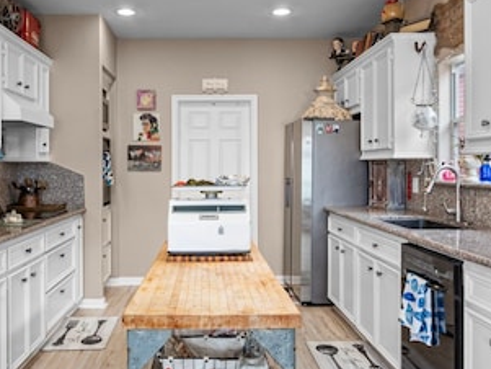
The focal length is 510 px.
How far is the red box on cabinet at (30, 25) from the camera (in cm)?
423.8
